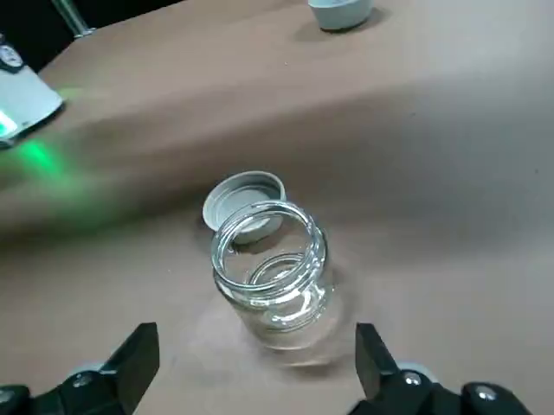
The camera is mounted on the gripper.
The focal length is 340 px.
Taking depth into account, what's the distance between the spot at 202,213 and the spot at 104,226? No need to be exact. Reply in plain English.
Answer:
The actual distance between the spot at 202,213 and the spot at 104,226 is close to 0.13 meters.
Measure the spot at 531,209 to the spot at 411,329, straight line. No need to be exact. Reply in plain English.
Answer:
A straight line from the spot at 531,209 to the spot at 411,329 would be 0.15 meters long.
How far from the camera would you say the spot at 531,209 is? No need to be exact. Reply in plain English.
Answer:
From the viewpoint of this photo, the spot at 531,209 is 0.27 meters away.
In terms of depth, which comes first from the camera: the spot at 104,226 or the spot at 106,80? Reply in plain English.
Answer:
Out of the spot at 104,226 and the spot at 106,80, closest to the camera is the spot at 104,226.
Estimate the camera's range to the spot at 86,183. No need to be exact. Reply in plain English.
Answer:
Measured from the camera, the spot at 86,183 is 0.48 meters away.
